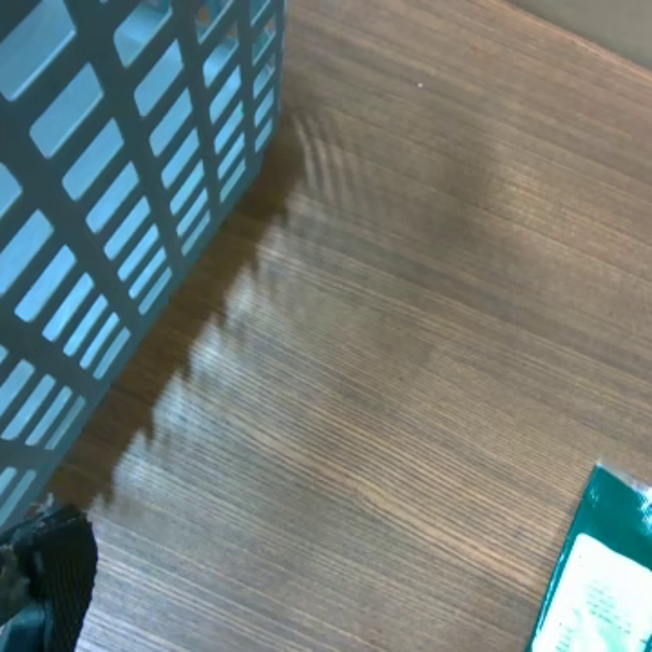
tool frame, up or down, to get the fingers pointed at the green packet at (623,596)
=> down
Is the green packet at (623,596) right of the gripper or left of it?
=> right
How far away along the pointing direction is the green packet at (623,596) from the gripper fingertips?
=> 139 mm
